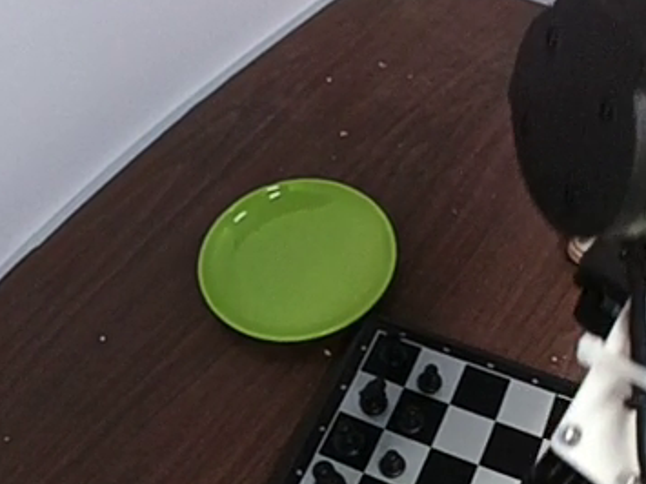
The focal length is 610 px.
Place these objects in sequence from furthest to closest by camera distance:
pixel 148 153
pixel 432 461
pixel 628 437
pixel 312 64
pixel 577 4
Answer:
pixel 312 64 > pixel 148 153 > pixel 432 461 > pixel 628 437 > pixel 577 4

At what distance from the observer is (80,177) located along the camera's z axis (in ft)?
1.881

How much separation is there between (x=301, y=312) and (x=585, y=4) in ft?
1.141

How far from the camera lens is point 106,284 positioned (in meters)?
0.490

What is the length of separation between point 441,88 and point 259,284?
0.281m

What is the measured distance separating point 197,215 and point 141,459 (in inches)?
8.52

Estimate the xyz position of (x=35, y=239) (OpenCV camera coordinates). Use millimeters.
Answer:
(-273, -6, 541)

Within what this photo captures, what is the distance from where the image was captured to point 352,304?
438 mm

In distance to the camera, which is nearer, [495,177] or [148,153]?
[495,177]

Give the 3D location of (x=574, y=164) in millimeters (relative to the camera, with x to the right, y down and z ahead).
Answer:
(58, -19, 134)

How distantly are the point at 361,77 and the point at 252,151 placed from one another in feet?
0.473

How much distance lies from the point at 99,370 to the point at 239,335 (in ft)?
0.370

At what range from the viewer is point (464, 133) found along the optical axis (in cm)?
54.7

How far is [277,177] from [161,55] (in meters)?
0.192

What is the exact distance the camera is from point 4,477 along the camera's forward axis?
15.36 inches

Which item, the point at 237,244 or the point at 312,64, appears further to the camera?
the point at 312,64

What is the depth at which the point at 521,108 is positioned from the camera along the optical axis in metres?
0.154

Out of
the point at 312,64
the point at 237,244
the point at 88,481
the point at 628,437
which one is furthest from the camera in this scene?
the point at 312,64

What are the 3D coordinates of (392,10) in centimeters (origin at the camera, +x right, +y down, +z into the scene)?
(8.1, -27.6, 69.2)

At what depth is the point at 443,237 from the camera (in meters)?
0.477

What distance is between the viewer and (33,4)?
457mm

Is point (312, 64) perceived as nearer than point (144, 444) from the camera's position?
No

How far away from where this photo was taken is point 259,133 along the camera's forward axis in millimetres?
579
